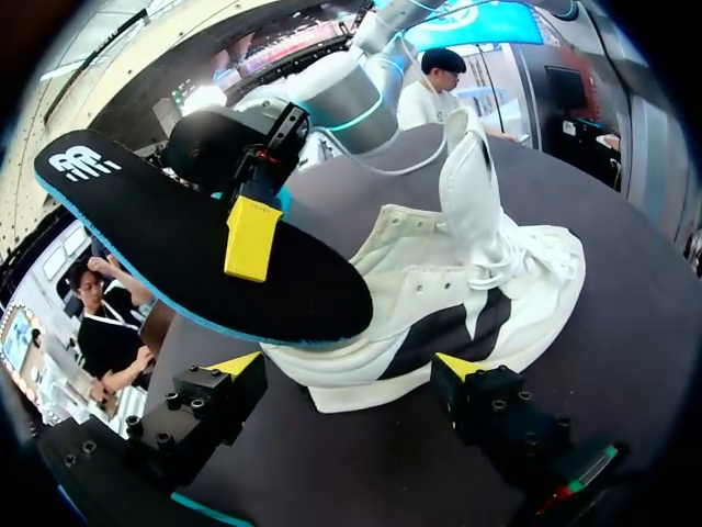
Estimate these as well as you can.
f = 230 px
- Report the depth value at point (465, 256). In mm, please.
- About 111 mm
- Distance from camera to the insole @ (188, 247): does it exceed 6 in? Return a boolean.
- False
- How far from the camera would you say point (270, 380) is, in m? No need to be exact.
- About 0.23 m
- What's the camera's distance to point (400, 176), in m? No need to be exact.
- About 0.49 m
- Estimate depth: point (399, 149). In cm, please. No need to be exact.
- About 64 cm
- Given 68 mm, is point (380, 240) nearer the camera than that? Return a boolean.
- False
